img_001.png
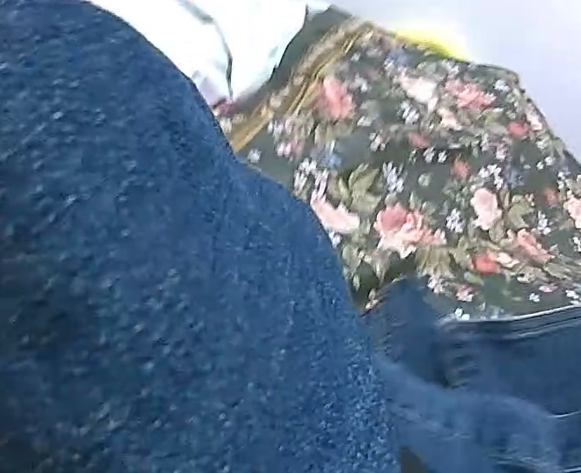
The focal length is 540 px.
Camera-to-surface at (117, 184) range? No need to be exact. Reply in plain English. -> That's 5 centimetres.
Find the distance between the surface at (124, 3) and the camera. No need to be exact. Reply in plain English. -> Estimated at 48 centimetres.
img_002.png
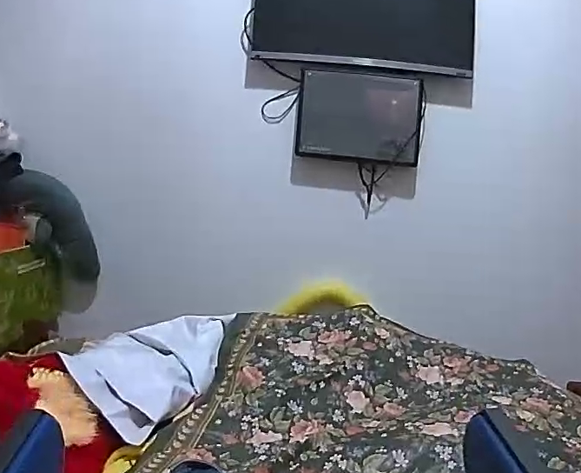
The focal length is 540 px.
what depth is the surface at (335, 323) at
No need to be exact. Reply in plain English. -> It's roughly 110 centimetres from the lens.
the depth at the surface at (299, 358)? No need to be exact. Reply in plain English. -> Somewhere near 98 centimetres.
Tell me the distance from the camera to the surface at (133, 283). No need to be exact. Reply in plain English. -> The camera is 190 centimetres from the surface at (133, 283).
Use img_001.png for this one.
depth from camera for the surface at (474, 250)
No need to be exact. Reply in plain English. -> The camera is 44 centimetres from the surface at (474, 250).
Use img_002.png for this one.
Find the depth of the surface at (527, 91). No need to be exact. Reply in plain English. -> I'd say 167 centimetres.
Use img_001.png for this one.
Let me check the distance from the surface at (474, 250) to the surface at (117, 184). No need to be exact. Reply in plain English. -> 42 centimetres
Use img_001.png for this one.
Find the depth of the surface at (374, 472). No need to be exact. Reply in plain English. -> It's about 7 centimetres away.
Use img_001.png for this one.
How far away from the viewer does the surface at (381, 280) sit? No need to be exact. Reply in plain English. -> Around 36 centimetres.
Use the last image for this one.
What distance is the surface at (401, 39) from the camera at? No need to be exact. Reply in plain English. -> Close to 164 centimetres.
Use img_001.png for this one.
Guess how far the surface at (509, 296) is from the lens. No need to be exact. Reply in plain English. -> Roughly 39 centimetres.
